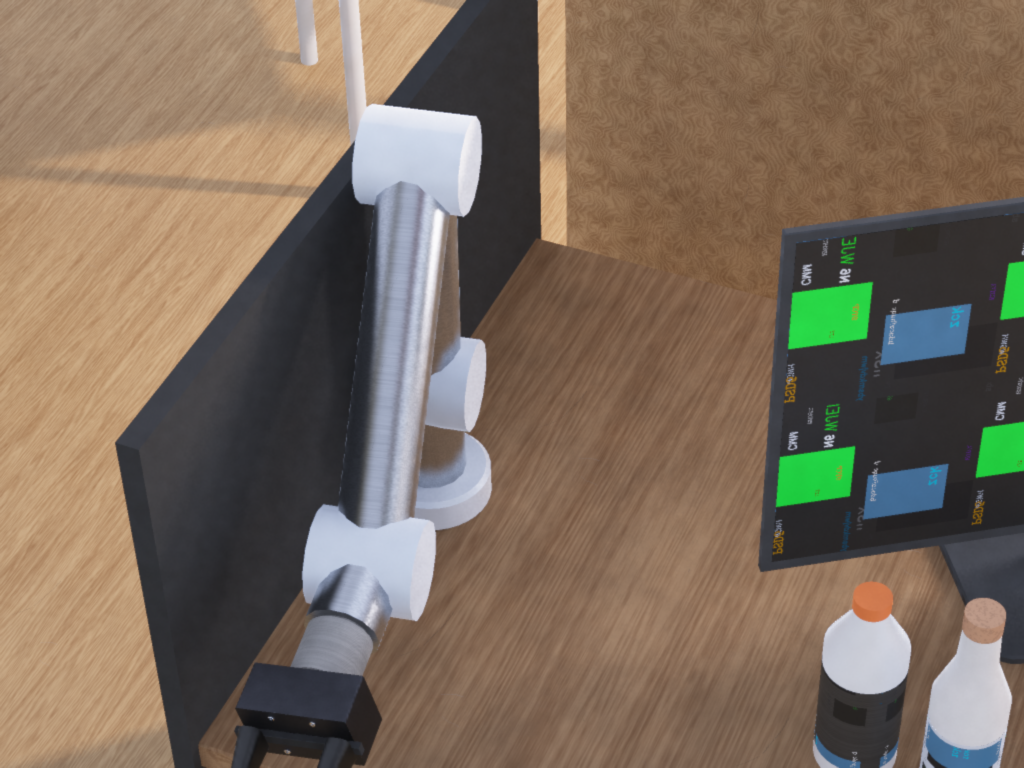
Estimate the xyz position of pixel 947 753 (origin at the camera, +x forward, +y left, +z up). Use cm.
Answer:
(181.6, -33.0, -28.0)

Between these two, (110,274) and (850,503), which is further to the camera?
(110,274)

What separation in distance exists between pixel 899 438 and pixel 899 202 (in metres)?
0.53

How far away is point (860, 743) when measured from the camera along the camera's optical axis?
1.89m

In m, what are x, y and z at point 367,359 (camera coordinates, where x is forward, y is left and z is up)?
(1.891, 0.114, 0.019)

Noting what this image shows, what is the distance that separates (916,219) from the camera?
176.3 cm

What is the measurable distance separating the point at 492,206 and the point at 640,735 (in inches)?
22.75

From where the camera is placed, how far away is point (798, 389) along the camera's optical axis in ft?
6.10

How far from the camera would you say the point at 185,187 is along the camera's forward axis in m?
3.70

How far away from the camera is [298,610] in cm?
207.2

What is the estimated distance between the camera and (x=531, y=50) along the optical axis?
89.77 inches

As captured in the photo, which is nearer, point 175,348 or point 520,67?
point 520,67

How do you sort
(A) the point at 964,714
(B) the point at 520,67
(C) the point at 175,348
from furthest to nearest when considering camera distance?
(C) the point at 175,348 → (B) the point at 520,67 → (A) the point at 964,714

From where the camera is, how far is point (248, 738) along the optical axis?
1.79 meters

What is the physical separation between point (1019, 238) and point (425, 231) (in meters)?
0.46

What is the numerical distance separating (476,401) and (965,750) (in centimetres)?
53.6

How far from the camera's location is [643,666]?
2017 mm

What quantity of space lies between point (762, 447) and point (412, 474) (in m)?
0.45

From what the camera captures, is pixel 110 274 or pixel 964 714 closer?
pixel 964 714

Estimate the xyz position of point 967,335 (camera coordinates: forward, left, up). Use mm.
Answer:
(1852, -353, 38)

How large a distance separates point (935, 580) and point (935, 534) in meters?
0.09

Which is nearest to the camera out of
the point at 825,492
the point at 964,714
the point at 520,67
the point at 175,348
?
the point at 964,714

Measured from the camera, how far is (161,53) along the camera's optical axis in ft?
13.03
